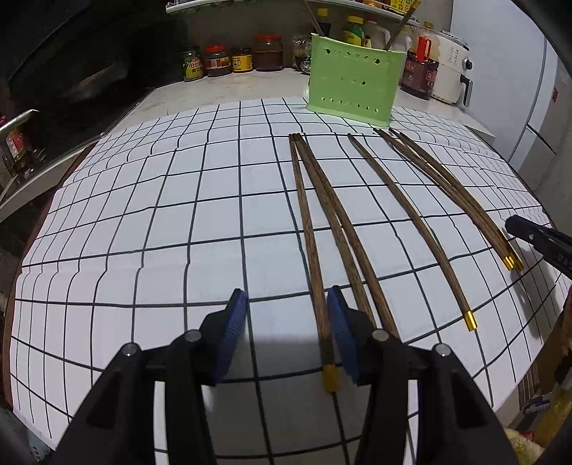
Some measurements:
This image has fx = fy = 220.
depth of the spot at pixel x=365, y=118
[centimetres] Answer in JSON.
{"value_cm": 29.4}
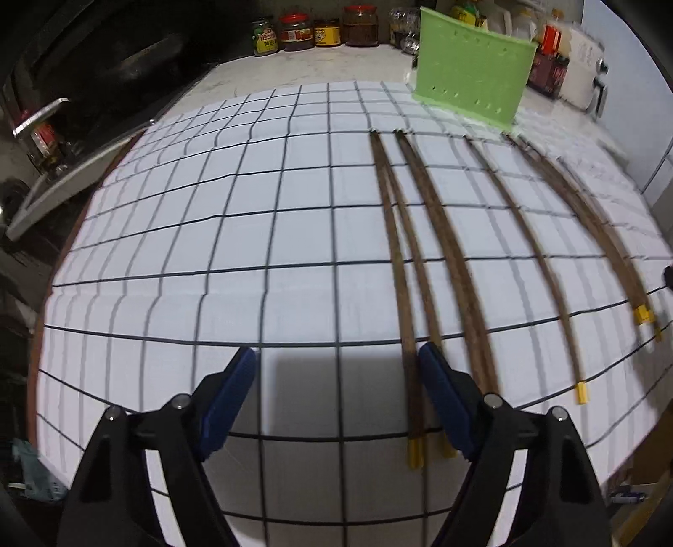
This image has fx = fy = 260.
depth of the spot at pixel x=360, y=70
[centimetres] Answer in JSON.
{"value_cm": 34.1}
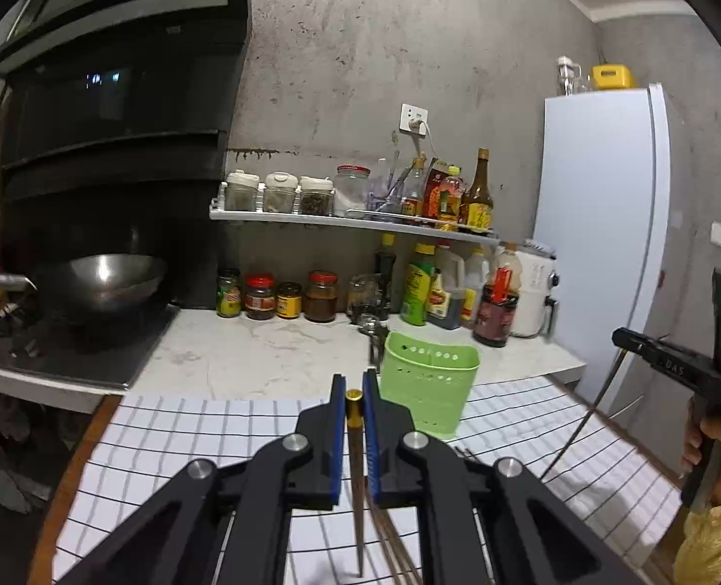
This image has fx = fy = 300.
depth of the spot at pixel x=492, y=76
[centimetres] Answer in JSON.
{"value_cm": 81.6}
